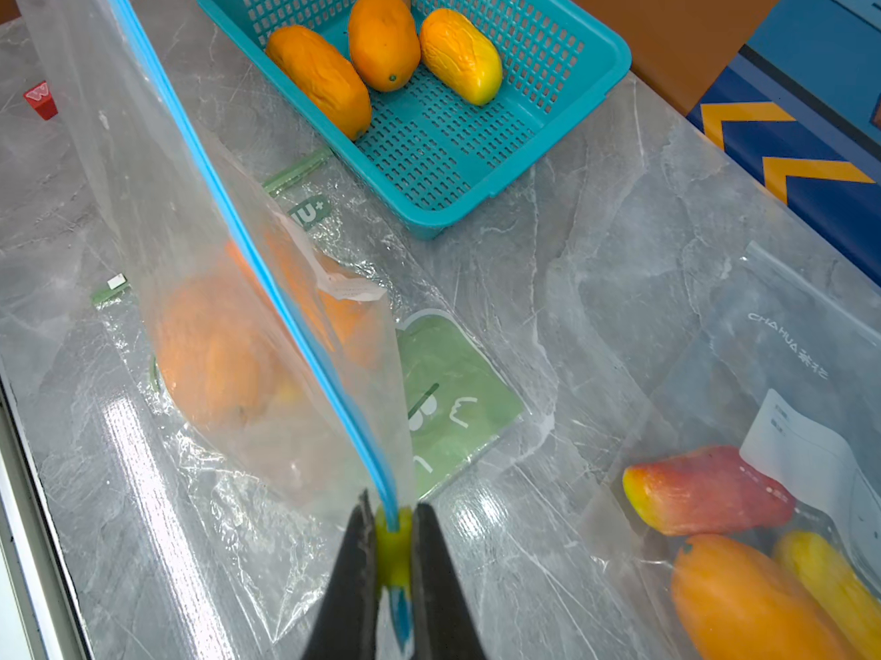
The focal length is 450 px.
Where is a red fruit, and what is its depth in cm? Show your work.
Pixel: (699, 491)
Edges: (630, 501), (777, 482)
Apparent size = √((777 - 630)² + (501 - 482)²) = 148 px
Real size ≈ 10.3 cm
Depth = focal length × real size / apparent size = 450 × 10.3 / 148 = 31.3 cm
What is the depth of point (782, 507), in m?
0.314
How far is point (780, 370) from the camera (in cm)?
39.6
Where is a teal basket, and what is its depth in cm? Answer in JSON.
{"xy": [441, 153], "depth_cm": 48.1}
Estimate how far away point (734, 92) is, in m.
0.471
